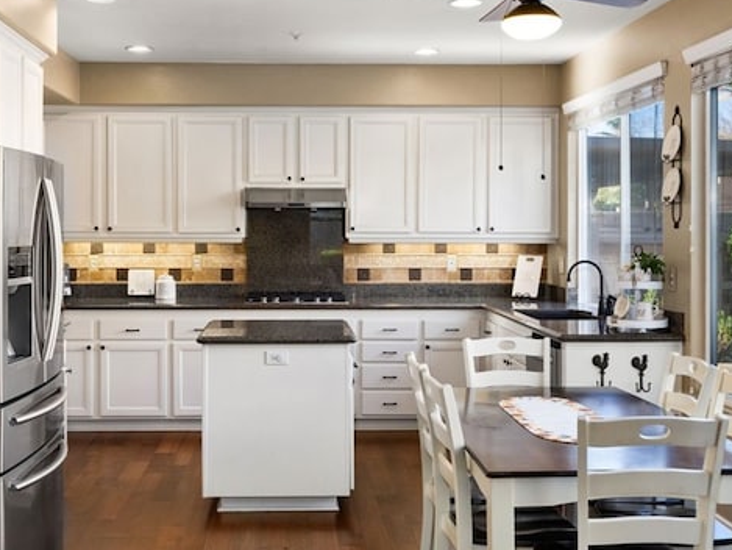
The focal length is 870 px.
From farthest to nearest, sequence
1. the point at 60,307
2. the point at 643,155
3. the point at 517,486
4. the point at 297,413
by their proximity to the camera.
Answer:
the point at 643,155 → the point at 297,413 → the point at 60,307 → the point at 517,486

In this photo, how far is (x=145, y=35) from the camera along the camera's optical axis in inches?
213

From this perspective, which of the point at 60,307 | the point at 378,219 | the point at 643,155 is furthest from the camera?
the point at 378,219

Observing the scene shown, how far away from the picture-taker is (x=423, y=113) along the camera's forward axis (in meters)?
6.53

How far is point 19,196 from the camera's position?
3015 millimetres

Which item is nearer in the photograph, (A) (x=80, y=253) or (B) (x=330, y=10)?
(B) (x=330, y=10)

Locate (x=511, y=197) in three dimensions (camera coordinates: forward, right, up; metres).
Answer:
(6.60, 1.09, 0.58)

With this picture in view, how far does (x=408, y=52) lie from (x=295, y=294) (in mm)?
1997

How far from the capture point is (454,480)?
2801mm

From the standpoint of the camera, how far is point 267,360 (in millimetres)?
4280

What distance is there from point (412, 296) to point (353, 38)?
7.18ft

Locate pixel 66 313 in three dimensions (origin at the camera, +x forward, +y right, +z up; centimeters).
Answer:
(598, -210, -27)

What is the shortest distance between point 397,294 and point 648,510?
4.24m

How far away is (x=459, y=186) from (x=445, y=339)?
1.16 meters

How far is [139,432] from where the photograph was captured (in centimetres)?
617

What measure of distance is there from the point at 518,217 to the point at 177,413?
2905 mm

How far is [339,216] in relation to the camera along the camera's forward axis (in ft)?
22.0

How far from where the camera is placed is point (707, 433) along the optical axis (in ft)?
7.61

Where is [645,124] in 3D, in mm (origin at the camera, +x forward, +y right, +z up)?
(5270, 1668, 903)

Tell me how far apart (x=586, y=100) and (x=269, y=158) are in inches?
89.6

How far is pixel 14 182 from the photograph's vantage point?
9.75ft

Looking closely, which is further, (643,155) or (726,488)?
(643,155)

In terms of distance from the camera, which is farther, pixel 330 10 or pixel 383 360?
pixel 383 360
